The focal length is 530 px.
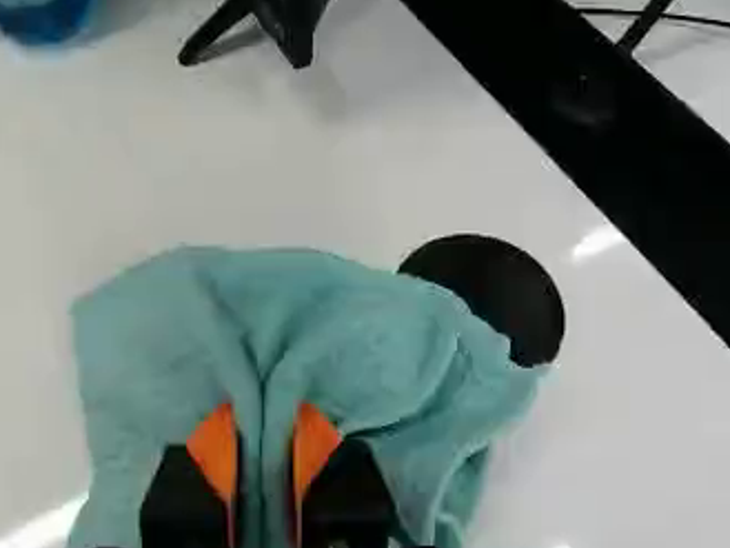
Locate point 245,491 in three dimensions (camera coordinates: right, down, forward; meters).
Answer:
(-0.032, 0.059, 0.135)

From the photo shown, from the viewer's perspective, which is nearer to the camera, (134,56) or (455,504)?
(455,504)

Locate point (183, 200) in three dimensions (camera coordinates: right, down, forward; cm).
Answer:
(-10.6, -4.3, 30.2)

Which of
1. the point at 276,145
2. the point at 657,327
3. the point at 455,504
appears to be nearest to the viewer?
the point at 455,504

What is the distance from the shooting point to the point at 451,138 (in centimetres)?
34.4

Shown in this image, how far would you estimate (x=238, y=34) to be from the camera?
369 millimetres

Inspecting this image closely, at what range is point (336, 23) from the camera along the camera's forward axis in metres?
0.381

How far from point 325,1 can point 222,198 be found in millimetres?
115

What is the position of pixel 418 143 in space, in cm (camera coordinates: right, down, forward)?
(2.9, -7.7, 34.0)

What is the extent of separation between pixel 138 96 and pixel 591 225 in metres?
0.281

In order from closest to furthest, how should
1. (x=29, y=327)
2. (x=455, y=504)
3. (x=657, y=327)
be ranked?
(x=455, y=504), (x=29, y=327), (x=657, y=327)

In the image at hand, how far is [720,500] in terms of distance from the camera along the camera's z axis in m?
0.260

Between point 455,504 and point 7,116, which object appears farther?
point 7,116

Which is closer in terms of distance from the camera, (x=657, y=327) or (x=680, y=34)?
(x=657, y=327)

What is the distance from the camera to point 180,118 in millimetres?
330

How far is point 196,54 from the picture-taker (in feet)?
1.143

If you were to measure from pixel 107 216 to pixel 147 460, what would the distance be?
17.5 centimetres

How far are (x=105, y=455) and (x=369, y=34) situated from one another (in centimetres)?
31.9

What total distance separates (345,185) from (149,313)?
0.529 ft

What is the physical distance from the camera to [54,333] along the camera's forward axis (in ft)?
0.829

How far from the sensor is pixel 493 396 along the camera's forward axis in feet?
0.622

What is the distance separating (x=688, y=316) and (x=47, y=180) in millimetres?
361

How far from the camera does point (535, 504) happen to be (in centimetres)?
24.7
